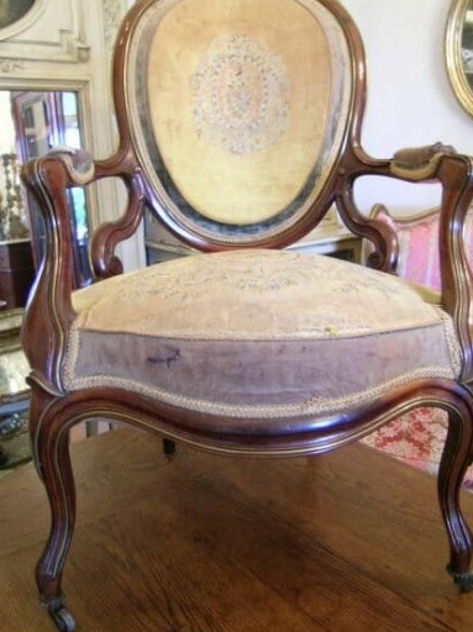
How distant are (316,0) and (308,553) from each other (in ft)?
3.25

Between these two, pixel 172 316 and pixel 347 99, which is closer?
pixel 172 316

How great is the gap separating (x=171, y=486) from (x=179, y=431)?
0.45m

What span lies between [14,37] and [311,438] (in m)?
1.46

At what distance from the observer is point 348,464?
1.15 meters

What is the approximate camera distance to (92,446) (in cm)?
125

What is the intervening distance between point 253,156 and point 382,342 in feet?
1.97

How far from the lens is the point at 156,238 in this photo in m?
1.81

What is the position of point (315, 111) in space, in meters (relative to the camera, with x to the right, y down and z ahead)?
(0.15, -0.39, 1.07)

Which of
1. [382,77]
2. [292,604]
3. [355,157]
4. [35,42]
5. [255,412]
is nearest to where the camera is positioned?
[255,412]

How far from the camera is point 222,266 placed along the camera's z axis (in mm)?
778

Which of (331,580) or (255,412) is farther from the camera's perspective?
(331,580)

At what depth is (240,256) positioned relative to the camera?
33.8 inches

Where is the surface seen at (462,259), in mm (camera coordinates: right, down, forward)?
(292, -73, 721)

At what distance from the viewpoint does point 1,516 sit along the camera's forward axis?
0.99m

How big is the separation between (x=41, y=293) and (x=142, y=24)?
2.03 ft

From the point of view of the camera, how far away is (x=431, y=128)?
6.28ft

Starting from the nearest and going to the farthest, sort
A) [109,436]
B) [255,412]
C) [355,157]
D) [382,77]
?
[255,412], [355,157], [109,436], [382,77]

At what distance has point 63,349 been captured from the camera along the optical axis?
0.68 m

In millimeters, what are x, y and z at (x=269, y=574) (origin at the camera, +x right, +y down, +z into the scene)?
(49, 378, 832)

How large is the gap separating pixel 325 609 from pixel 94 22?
163 cm

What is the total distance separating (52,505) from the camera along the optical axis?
74 cm

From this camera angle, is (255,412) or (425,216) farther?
(425,216)
